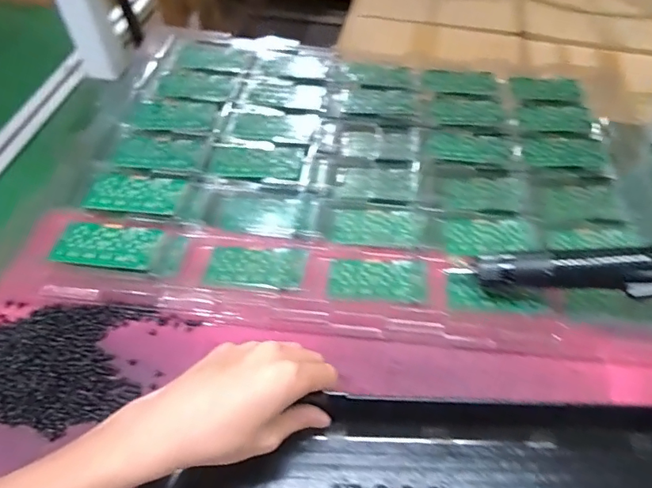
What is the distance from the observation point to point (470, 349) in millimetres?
416

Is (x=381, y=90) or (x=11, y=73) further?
(x=11, y=73)

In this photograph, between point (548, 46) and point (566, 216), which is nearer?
point (566, 216)

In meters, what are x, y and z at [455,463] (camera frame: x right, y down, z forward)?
(0.098, 0.166, 0.356)

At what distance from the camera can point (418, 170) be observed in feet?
1.831

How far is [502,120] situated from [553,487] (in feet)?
1.433

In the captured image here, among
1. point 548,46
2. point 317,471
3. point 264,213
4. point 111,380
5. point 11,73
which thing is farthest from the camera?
point 548,46

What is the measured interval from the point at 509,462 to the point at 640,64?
1.471 metres

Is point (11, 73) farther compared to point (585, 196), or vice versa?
point (11, 73)

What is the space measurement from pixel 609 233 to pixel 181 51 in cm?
58.4

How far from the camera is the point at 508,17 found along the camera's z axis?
1617 mm

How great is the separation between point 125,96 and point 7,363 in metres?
0.361

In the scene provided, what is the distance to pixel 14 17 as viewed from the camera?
1.168 meters

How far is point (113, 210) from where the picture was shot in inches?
20.03

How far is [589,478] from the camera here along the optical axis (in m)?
0.347

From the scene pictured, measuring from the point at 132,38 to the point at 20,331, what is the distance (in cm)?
46.8

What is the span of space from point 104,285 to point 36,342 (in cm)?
6.8

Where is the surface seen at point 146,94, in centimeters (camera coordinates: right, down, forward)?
(-22.0, -18.5, 64.8)

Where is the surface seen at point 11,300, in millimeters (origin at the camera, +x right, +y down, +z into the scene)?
(-278, 51, 463)

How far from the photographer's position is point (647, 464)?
357 mm

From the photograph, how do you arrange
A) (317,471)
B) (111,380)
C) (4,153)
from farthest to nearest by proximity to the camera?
(4,153)
(111,380)
(317,471)

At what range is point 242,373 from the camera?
0.319m

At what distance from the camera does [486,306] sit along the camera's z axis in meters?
0.441
